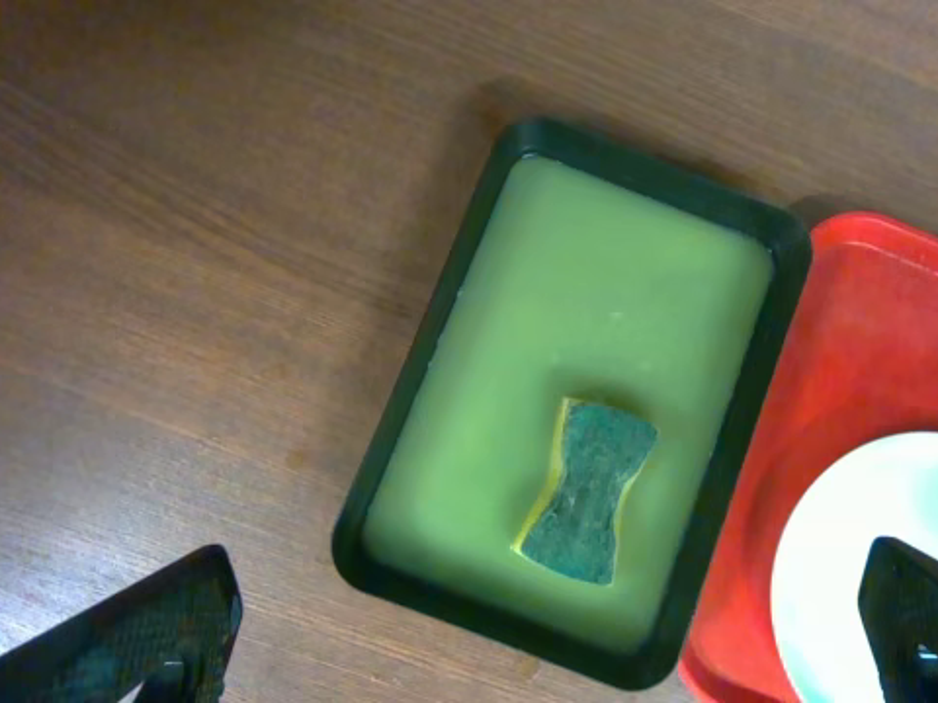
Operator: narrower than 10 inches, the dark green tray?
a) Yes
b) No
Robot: a) Yes
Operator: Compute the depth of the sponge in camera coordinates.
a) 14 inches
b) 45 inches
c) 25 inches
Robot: a) 14 inches
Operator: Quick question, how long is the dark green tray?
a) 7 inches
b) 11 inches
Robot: b) 11 inches
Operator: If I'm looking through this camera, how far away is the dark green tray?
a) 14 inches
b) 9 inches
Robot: a) 14 inches
